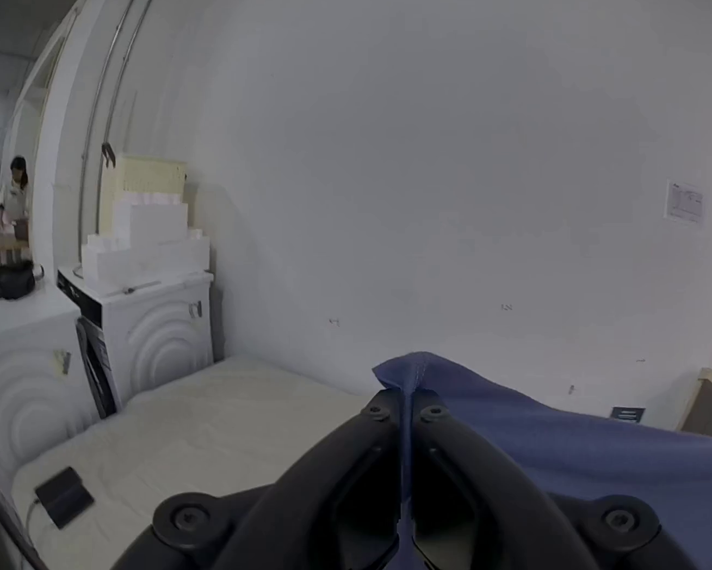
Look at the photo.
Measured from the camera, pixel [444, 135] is 957 millimeters away.
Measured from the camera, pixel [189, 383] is 1055 millimeters away.
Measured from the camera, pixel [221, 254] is 1442 millimeters away.
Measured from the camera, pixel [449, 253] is 1037 millimeters away.
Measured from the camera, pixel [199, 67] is 1333 millimeters away.
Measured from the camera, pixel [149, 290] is 1027 millimeters away.
